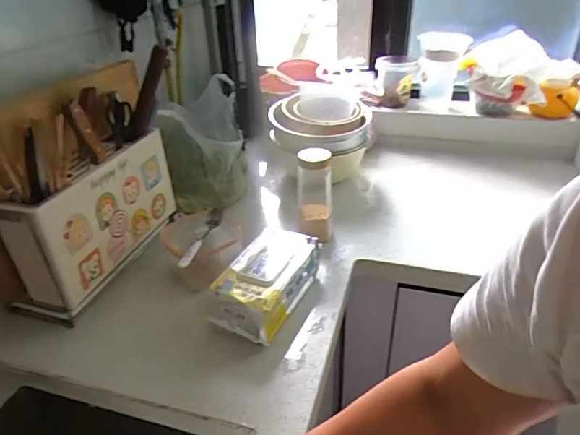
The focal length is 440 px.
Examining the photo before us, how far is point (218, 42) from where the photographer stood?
1144 millimetres

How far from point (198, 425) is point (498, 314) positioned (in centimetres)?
47.1

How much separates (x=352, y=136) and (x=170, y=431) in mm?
749

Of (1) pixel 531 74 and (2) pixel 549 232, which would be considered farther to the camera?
(1) pixel 531 74

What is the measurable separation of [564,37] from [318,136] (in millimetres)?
768

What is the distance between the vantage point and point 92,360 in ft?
2.32

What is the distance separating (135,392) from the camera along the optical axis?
25.53 inches

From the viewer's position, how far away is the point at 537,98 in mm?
1172

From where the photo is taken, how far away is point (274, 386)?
646 millimetres

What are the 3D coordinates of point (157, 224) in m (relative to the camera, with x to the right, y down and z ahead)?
(-0.287, 0.015, 0.944)

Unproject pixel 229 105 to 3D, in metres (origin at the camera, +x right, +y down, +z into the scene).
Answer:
(-0.162, -0.298, 1.158)

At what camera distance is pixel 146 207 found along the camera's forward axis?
2.953ft

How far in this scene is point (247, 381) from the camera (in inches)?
25.70

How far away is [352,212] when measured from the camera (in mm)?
1327

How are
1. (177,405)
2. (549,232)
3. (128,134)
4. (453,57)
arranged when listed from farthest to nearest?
(453,57) → (128,134) → (177,405) → (549,232)

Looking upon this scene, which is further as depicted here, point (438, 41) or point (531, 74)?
point (438, 41)

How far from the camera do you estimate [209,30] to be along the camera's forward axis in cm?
111.5

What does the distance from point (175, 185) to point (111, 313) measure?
1.135 ft

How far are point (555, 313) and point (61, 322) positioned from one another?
773mm

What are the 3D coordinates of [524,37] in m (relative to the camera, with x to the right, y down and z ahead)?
(0.625, -0.480, 1.181)

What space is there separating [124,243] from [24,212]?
23.1 cm

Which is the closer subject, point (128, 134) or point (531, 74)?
point (128, 134)

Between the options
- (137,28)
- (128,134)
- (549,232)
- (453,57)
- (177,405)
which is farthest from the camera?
(453,57)
